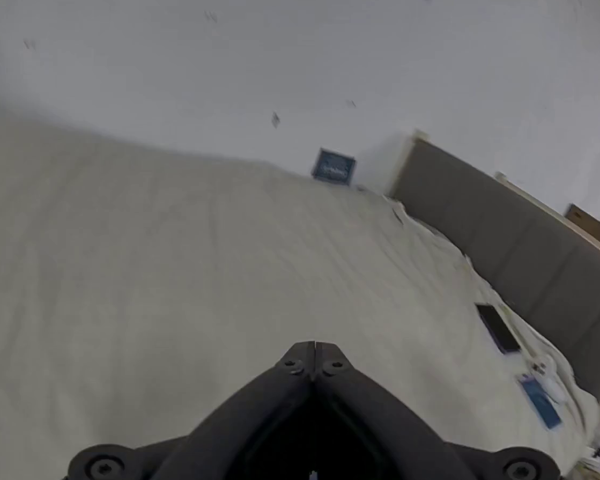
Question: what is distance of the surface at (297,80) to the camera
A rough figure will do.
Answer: The surface at (297,80) lies at roughly 101 cm from the camera.

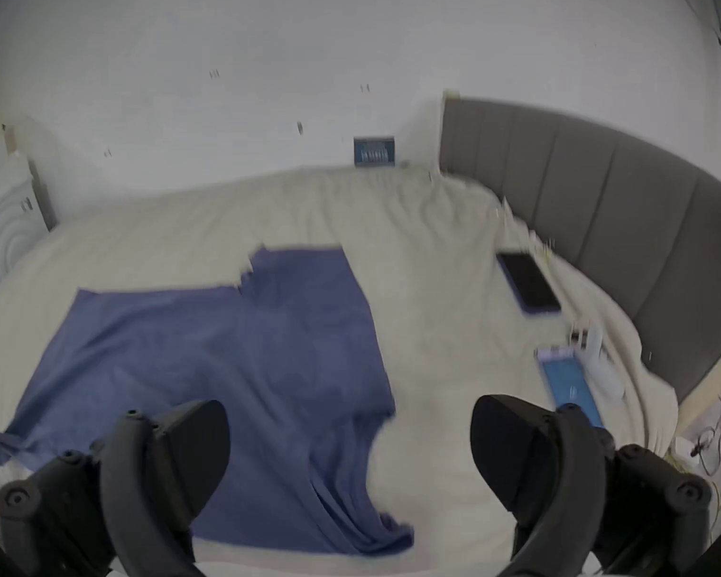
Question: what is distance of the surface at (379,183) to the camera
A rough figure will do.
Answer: The surface at (379,183) lies at roughly 82 cm from the camera.

